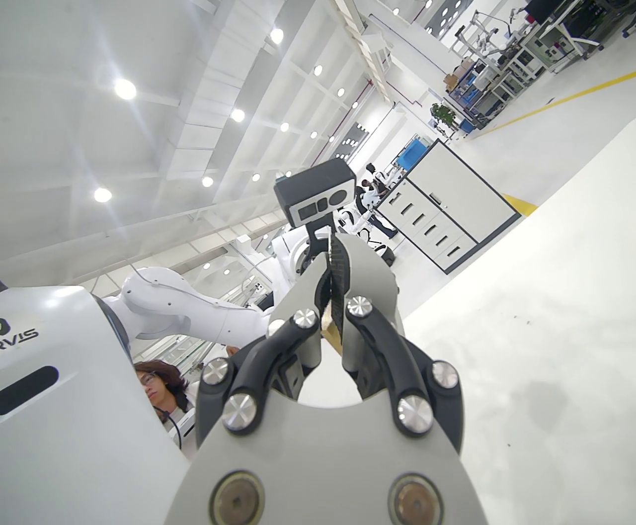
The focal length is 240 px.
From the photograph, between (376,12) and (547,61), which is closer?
(547,61)

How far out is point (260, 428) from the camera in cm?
6.1

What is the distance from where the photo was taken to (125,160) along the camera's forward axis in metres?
3.803

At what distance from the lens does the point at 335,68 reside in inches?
229.06

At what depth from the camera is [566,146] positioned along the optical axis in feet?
6.618

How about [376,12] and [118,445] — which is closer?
[118,445]

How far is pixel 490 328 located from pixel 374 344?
0.339 m

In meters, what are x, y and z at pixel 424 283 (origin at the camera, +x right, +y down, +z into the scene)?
(1.124, 0.358, 2.494)

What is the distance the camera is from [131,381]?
33.6 centimetres

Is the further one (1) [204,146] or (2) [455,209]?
(1) [204,146]

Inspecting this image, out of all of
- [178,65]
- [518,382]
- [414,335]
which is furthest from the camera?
[178,65]

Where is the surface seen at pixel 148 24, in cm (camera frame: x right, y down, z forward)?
(-209.1, -275.4, 263.8)

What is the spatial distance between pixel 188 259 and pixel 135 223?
146.5 cm

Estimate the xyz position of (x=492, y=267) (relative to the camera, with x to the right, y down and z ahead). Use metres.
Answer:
(0.315, 0.034, 0.418)

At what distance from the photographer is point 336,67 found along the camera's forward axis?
5.829 meters

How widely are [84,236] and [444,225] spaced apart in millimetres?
5730

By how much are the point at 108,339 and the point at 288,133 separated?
6607 millimetres

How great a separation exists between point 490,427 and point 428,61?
770.5cm

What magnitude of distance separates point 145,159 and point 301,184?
5.216 m

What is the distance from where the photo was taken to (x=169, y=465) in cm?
30.6

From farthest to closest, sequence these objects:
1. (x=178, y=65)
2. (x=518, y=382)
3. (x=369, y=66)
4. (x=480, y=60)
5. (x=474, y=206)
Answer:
(x=369, y=66), (x=480, y=60), (x=178, y=65), (x=474, y=206), (x=518, y=382)

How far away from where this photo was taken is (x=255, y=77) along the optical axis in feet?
14.822

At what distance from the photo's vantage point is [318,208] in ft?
0.827
